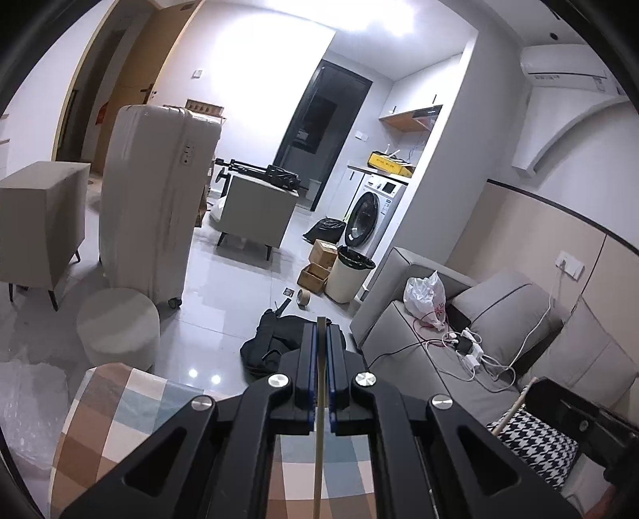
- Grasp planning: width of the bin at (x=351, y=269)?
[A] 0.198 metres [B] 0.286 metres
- A
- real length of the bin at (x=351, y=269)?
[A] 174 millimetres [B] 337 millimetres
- B
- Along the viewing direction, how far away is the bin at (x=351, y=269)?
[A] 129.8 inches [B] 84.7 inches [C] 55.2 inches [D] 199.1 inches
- C
